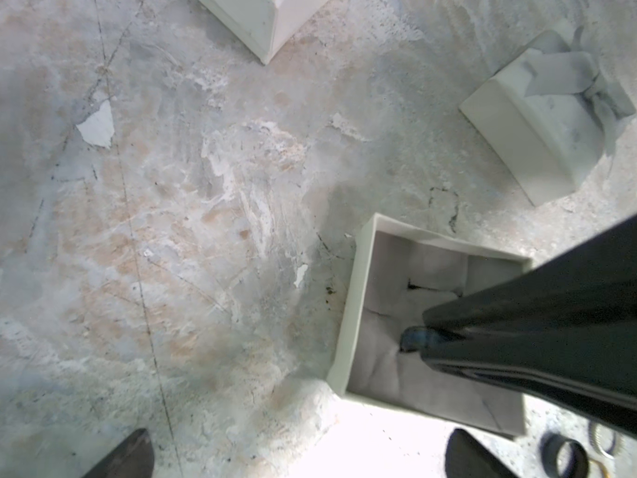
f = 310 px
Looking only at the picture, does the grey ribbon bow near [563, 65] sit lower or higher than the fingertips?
The grey ribbon bow near [563, 65] is higher in the picture.
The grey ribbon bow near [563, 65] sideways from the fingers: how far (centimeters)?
That's 14.3 centimeters to the right.
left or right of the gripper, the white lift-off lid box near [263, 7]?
It's left for the white lift-off lid box near [263, 7].
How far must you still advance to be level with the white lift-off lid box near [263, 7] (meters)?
Something like 0.108 meters.
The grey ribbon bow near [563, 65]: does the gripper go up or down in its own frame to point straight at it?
In the tool frame, pointing straight at the grey ribbon bow near [563, 65] requires the gripper to move up.
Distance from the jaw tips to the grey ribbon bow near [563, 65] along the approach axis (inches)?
Estimated 5.2 inches.
